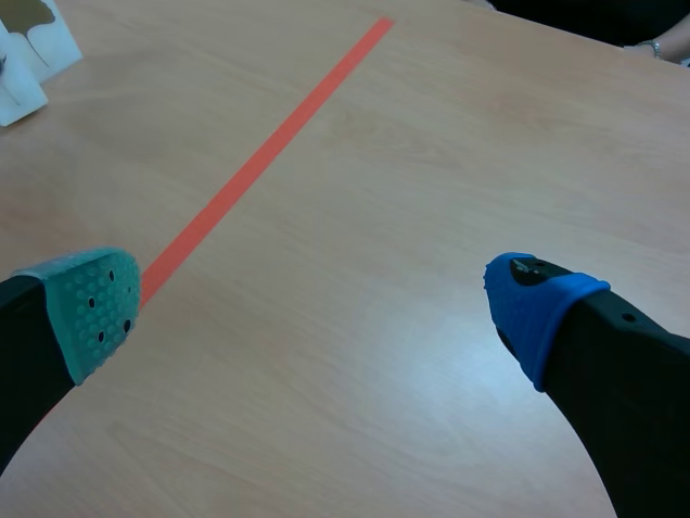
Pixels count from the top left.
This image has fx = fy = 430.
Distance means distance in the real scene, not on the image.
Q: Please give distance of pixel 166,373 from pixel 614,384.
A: ~29 cm
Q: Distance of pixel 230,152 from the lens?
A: ~41 cm
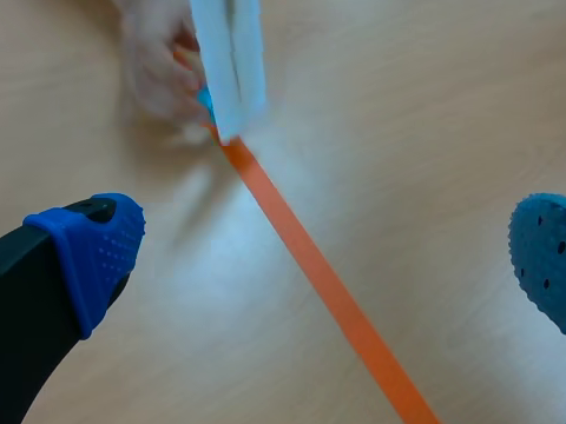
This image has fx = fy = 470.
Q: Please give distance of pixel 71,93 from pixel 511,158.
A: ~38 cm
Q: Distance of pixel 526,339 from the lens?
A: ~32 cm
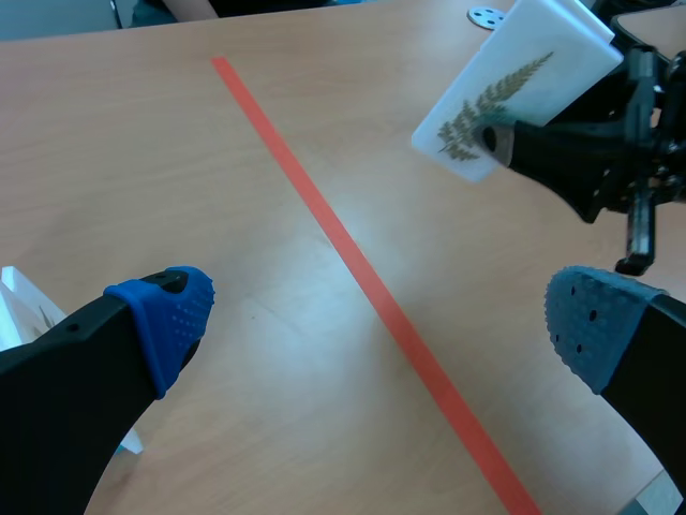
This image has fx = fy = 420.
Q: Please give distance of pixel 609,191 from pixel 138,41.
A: ~53 cm
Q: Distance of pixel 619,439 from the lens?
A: ~31 cm
